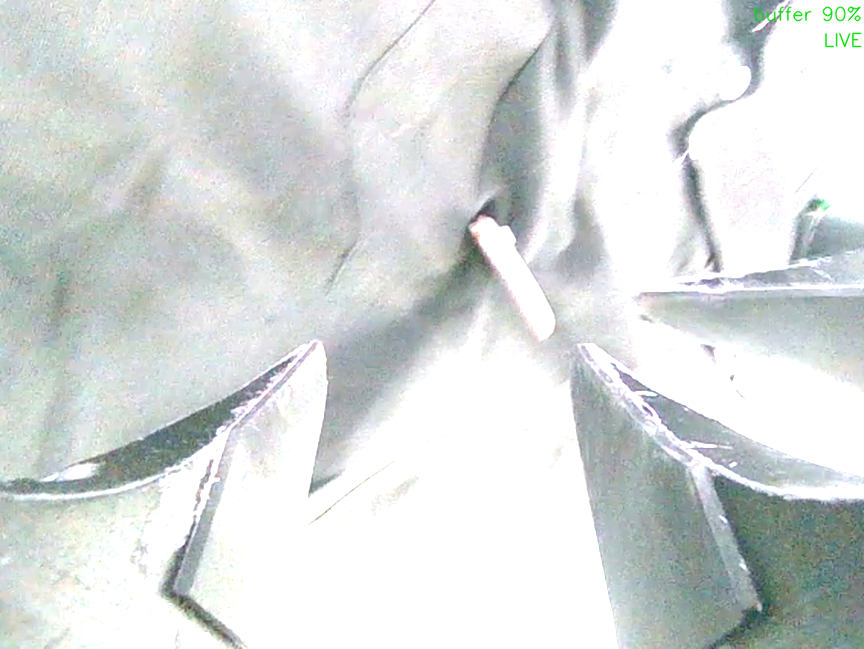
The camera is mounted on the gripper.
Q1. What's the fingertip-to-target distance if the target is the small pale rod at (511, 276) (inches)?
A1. 2.0 in

